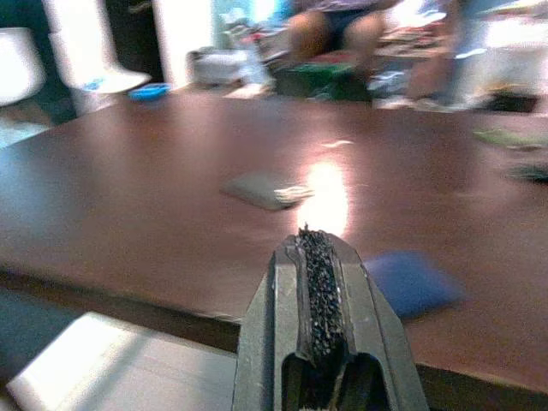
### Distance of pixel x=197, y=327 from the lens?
29.9 centimetres

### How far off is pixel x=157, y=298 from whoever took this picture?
31.2 centimetres

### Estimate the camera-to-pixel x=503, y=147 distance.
60.9 centimetres

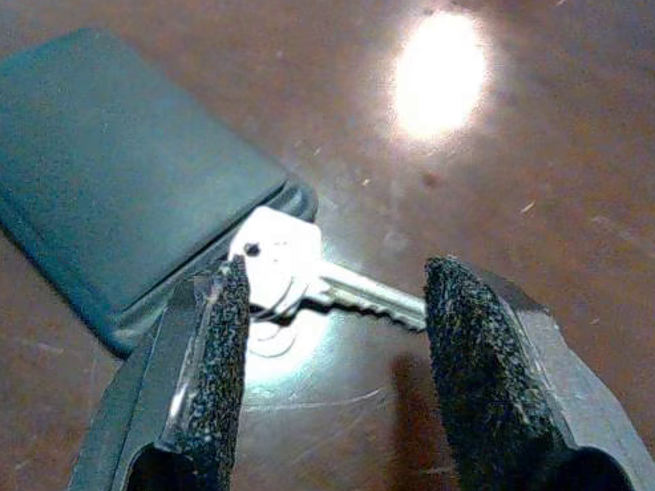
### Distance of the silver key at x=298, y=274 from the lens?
12.9 centimetres

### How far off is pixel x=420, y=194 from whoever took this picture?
15.3 centimetres

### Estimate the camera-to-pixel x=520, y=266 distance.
14.4 centimetres

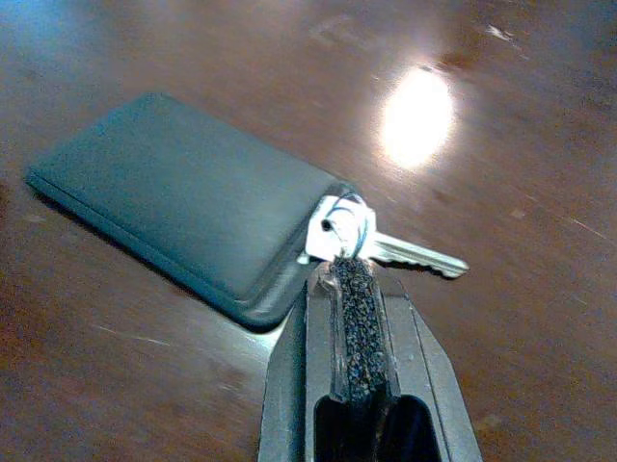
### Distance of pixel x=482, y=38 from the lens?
22.5 centimetres

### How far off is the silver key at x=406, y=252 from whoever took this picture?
12.8 centimetres

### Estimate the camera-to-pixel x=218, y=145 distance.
14.9 centimetres

